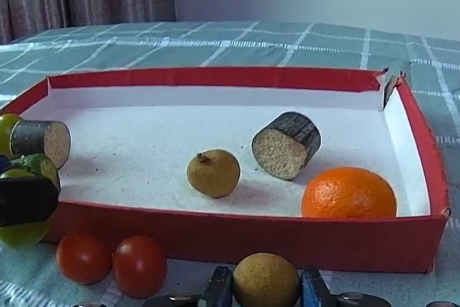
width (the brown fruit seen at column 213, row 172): 29 millimeters
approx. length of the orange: 42 millimeters
